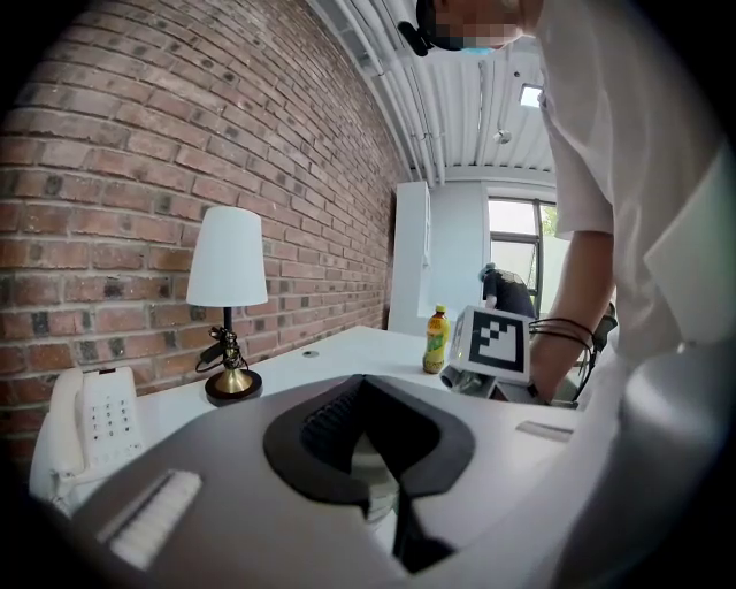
the surface at [472, 206] camera range (cm): 237.4
3D dist the surface at [472, 206] to the surface at [324, 342] (cm): 297.7
depth excess of the surface at [389, 180] over the surface at [252, 366] (cm): 101.3
est. distance the surface at [389, 180] to the surface at [386, 357] (cm): 154.1
nearer item, the surface at [406, 374] vs the surface at [324, 342]: surface at [406, 374]
true distance the surface at [406, 374] to the surface at [516, 245] (cm): 342.9
shallower of the surface at [386, 357] and the surface at [516, 245]: surface at [386, 357]
